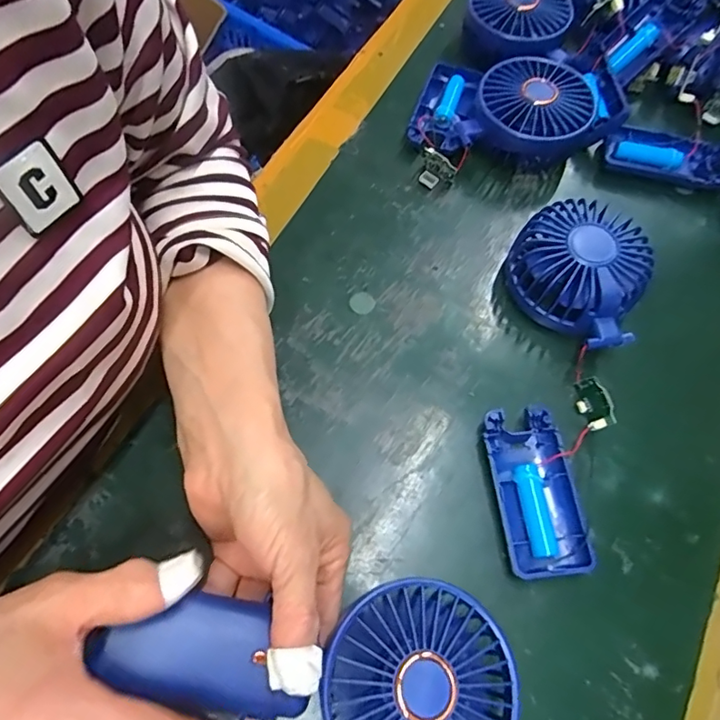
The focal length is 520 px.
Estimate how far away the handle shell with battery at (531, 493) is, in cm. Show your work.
Edge pixels: (527, 407), (564, 575)
Physical size ≈ 9.9 cm
Size in the image = √((564 - 527)² + (575 - 407)²) = 172 px
Distance from the camera = focal length · physical size / size in the image = 520 · 9.9 / 172 = 29.9 cm
